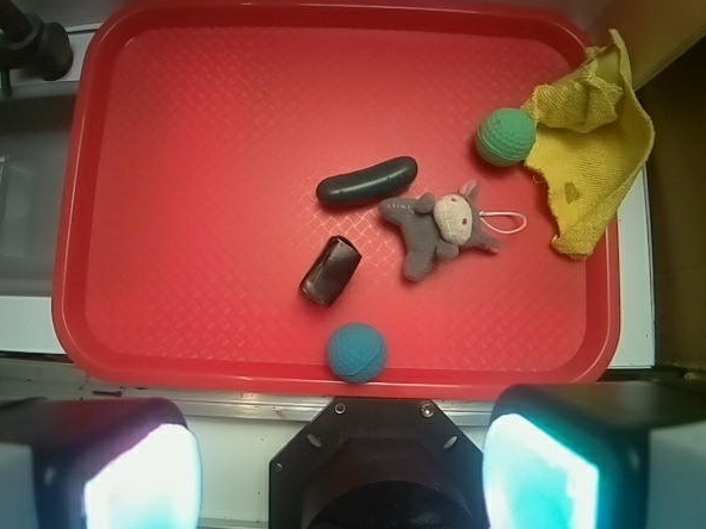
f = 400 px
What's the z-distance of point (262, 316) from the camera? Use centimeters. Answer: Approx. 29.7cm.
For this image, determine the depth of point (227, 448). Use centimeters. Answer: Approx. 28.7cm.
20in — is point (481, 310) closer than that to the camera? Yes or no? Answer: Yes.
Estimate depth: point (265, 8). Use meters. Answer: Approx. 0.316m.
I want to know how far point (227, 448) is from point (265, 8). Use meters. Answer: Approx. 0.354m.
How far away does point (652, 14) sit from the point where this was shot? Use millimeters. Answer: Approx. 273mm.
